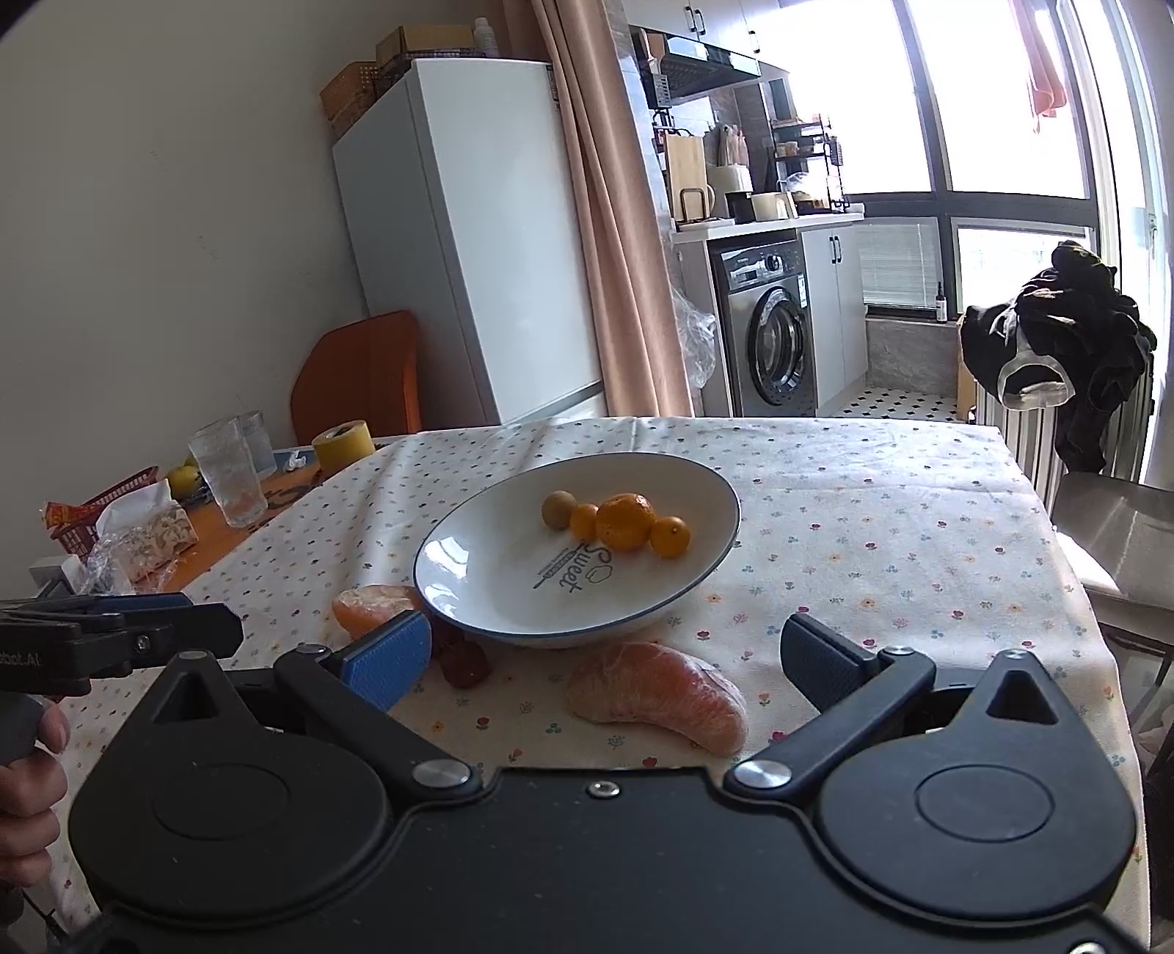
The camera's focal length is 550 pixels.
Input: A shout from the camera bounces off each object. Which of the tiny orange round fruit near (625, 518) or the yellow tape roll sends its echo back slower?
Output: the yellow tape roll
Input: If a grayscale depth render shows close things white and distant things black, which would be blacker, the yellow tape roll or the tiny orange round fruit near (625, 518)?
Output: the yellow tape roll
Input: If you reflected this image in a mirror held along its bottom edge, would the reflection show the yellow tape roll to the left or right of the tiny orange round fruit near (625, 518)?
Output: left
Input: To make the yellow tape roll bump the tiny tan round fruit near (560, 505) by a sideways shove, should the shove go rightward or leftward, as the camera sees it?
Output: rightward
